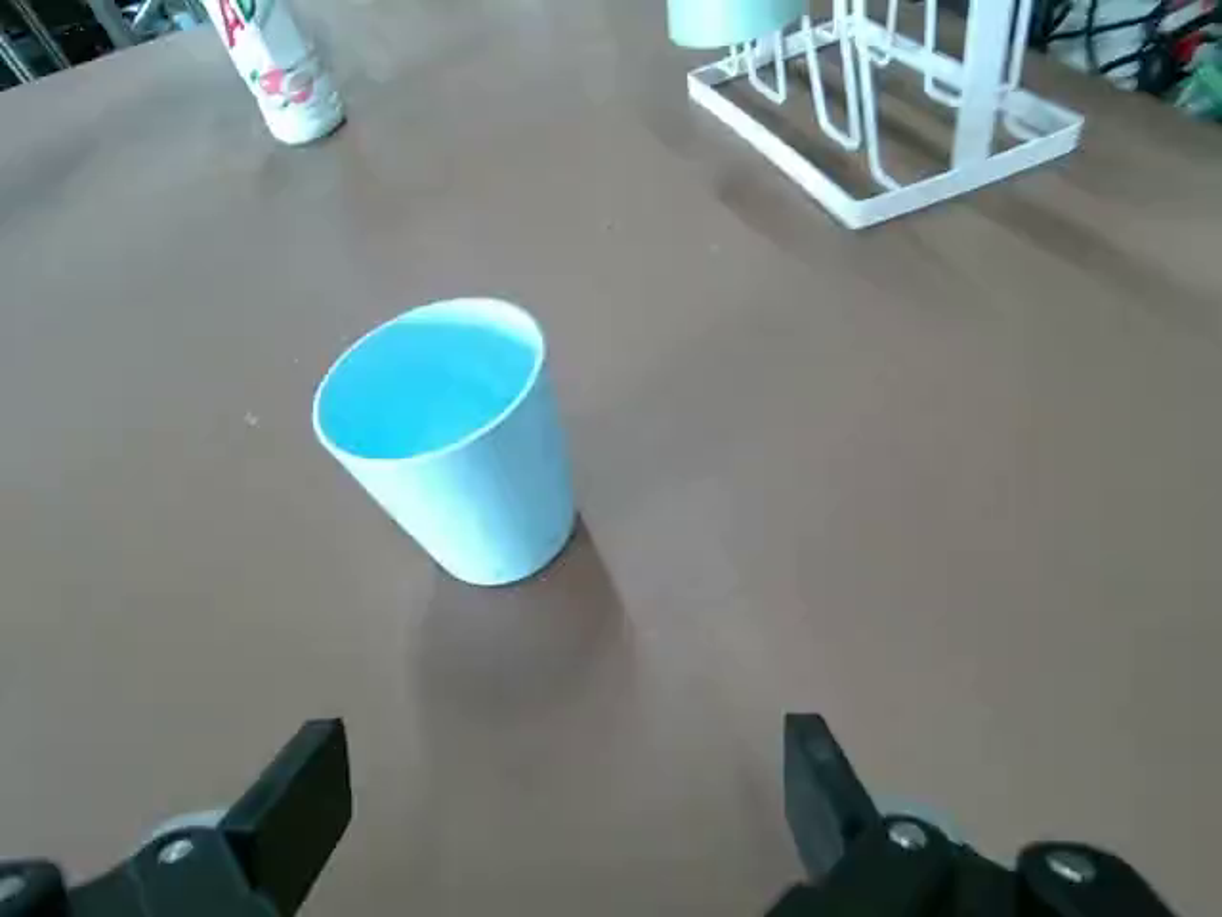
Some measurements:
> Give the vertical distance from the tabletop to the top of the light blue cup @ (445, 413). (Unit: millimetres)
84 mm.
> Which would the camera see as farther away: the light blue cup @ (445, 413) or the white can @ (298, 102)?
The white can.
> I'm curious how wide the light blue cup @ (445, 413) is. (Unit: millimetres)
97 mm.
